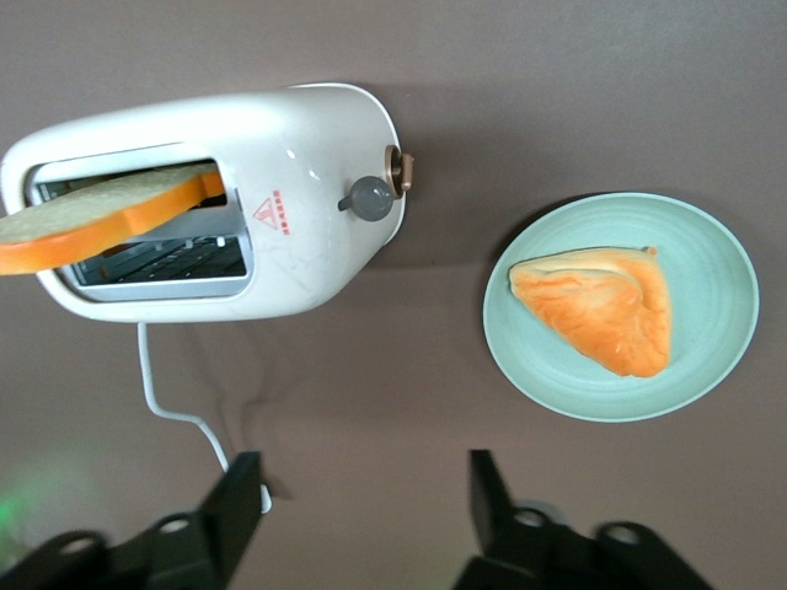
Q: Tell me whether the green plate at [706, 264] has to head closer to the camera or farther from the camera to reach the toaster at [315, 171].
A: closer
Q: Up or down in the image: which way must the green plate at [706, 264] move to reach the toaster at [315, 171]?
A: up
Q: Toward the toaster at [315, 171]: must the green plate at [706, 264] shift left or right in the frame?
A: left
